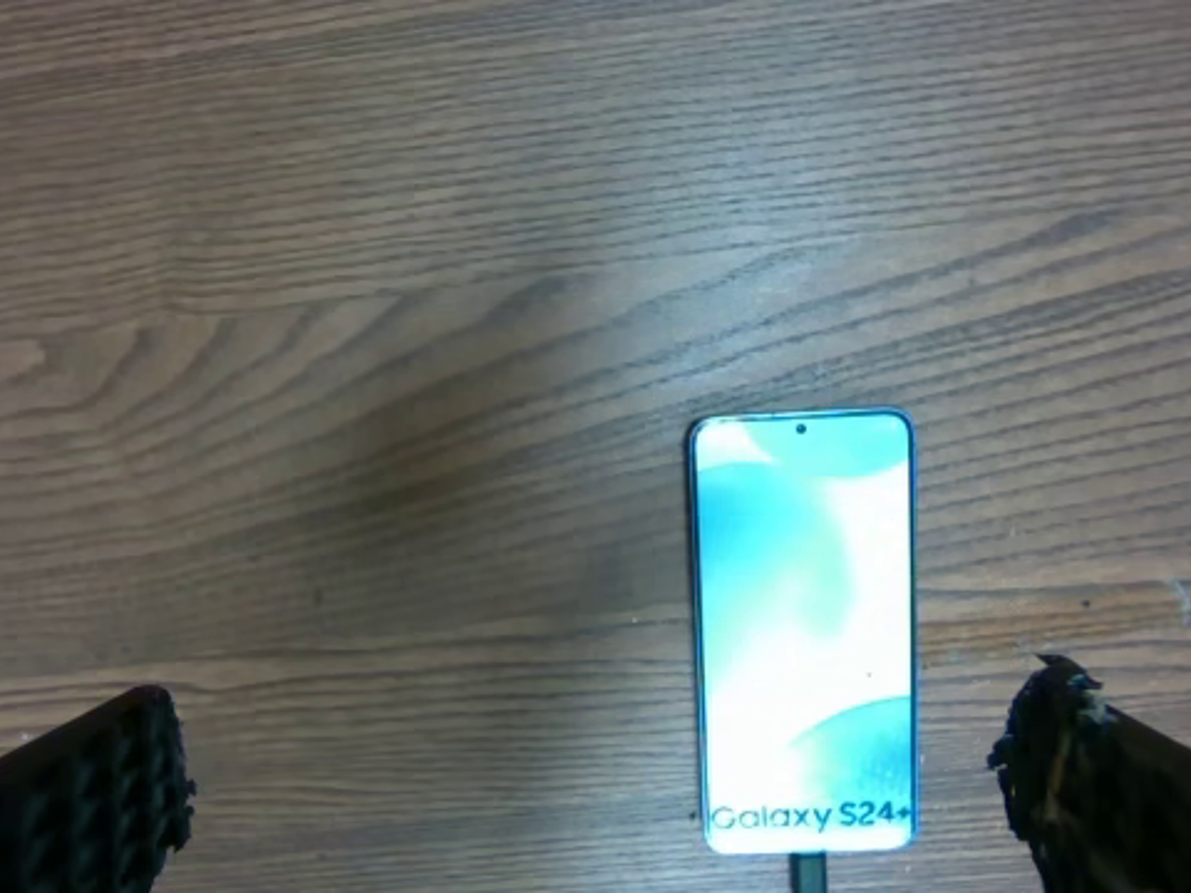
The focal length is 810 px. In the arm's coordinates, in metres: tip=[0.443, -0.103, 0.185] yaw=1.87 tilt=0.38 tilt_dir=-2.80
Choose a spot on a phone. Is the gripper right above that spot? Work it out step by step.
Phone: pixel (802, 475)
Going straight down, the gripper lands at: (582, 500)
Offset right in the picture: about 0.074 m
Offset up in the picture: about 0.012 m
Picture right, in the arm's axes = (cos(yaw), sin(yaw)) = (cos(1.87), sin(1.87)) = (-0.295, 0.956)
Picture up, in the arm's axes = (-sin(yaw), cos(yaw)) = (-0.956, -0.295)
Move = offset right * picture right + offset up * picture up = 0.074 * (-0.295, 0.956) + 0.012 * (-0.956, -0.295) = (-0.033, 0.067) m
New position = tip + move = (0.443, -0.103) + (-0.033, 0.067) = (0.410, -0.036) m
Length of the move = sqrt((-0.033)^2 + 0.067^2) = 0.075 m
Lined up (within 0.02 m)? 0.075 >= 0.02, so no
